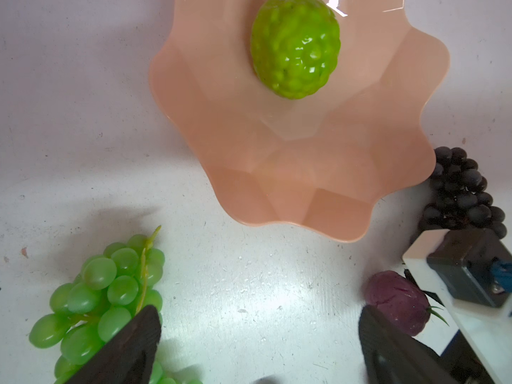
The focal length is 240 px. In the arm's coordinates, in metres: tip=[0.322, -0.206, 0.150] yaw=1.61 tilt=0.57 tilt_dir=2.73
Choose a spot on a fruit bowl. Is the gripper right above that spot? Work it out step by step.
Fruit bowl: pixel (302, 161)
Spot straight below the gripper: (215, 248)
Error right in the image ≈ 0.084 m
Error up in the image ≈ 0.079 m
Image right, in the arm's axes = (cos(yaw), sin(yaw)) = (cos(1.61), sin(1.61)) = (-0.039, 0.999)
Image up, in the arm's axes = (-sin(yaw), cos(yaw)) = (-0.999, -0.039)
Move = error right × image right + error up × image up = 0.084 × (-0.039, 0.999) + 0.079 × (-0.999, -0.039) = (-0.082, 0.081) m
Goal = tip + move = (0.322, -0.206) + (-0.082, 0.081) = (0.240, -0.125) m
Length of the move = √((-0.082)² + 0.081²) = 0.115 m
Lined up (within 0.02 m)? 0.115 ≥ 0.02, so no
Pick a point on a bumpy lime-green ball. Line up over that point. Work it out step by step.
Bumpy lime-green ball: pixel (295, 28)
Spot straight below the gripper: (215, 248)
Error right in the image ≈ 0.046 m
Error up in the image ≈ 0.157 m
Image right, in the arm's axes = (cos(yaw), sin(yaw)) = (cos(1.61), sin(1.61)) = (-0.039, 0.999)
Image up, in the arm's axes = (-sin(yaw), cos(yaw)) = (-0.999, -0.039)
Move = error right × image right + error up × image up = 0.046 × (-0.039, 0.999) + 0.157 × (-0.999, -0.039) = (-0.159, 0.040) m
Goal = tip + move = (0.322, -0.206) + (-0.159, 0.040) = (0.163, -0.166) m
Length of the move = √((-0.159)² + 0.040²) = 0.164 m
Lined up already (within 0.02 m)? 0.164 ≥ 0.02, so no
